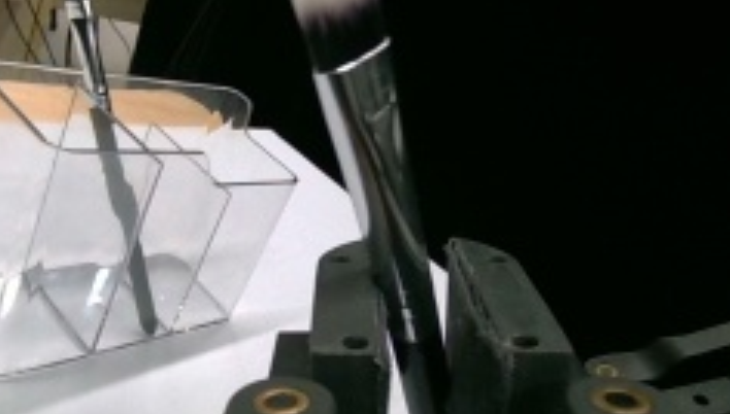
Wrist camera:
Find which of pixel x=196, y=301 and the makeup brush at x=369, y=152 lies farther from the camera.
pixel x=196, y=301
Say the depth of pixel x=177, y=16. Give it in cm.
141.0
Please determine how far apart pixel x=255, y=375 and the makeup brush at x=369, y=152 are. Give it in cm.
24.4
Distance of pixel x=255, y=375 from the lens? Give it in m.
0.309
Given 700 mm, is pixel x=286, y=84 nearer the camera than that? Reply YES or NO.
NO
